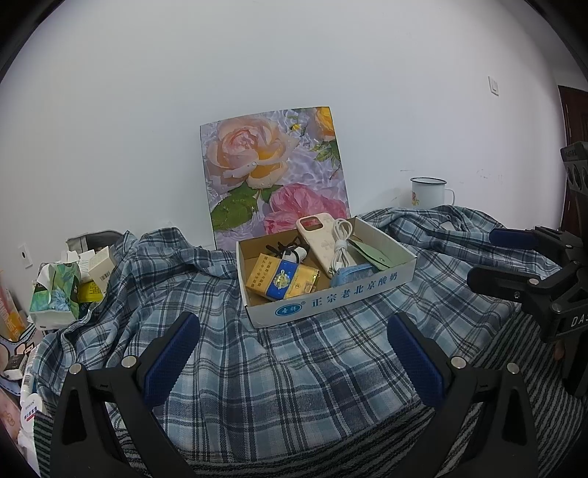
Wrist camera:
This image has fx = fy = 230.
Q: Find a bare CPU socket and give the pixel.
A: not in view
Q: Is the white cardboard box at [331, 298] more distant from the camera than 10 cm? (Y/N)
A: Y
